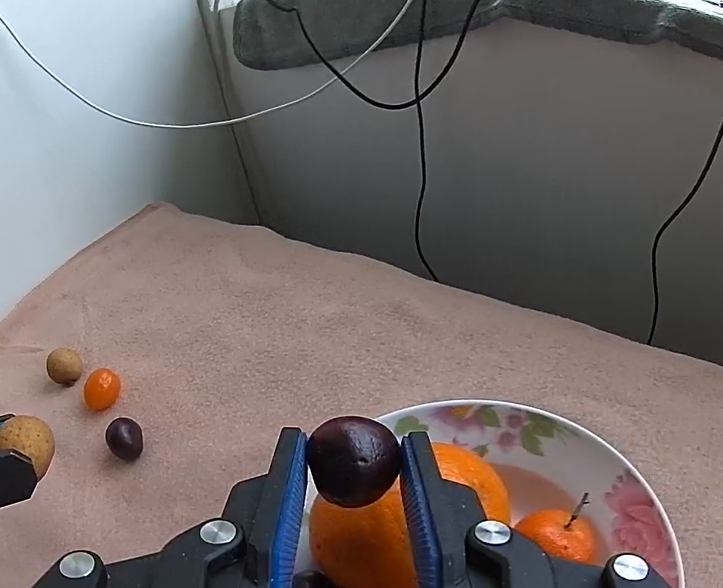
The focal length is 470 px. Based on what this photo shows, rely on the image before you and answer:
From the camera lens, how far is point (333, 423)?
114 millimetres

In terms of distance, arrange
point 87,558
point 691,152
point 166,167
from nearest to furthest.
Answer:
point 87,558, point 691,152, point 166,167

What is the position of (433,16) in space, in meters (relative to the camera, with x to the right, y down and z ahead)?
(0.060, -0.229, 0.331)

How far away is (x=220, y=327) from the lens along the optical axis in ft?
1.03

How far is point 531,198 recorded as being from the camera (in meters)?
0.38

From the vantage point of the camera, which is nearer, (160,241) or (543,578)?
(543,578)

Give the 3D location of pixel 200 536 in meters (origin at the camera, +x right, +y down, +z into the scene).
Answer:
(-0.029, 0.044, 0.073)

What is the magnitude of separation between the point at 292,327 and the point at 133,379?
0.12 meters

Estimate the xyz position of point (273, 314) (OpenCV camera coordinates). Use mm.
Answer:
(-60, 14, 315)

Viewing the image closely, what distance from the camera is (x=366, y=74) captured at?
399 millimetres

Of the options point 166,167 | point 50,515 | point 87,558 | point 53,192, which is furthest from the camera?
point 166,167

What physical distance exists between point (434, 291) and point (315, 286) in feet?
0.28

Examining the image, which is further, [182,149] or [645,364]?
[182,149]

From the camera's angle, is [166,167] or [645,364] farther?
[166,167]

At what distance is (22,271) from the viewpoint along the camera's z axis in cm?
36.6

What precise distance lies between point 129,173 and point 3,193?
0.15m

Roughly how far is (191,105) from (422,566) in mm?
542

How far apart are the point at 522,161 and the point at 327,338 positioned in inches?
8.76

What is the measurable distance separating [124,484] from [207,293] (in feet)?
0.53

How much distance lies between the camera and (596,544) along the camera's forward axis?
156 mm

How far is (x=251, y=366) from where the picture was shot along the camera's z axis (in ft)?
0.93

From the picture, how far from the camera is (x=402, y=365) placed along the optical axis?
0.27m

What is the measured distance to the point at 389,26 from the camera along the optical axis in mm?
356
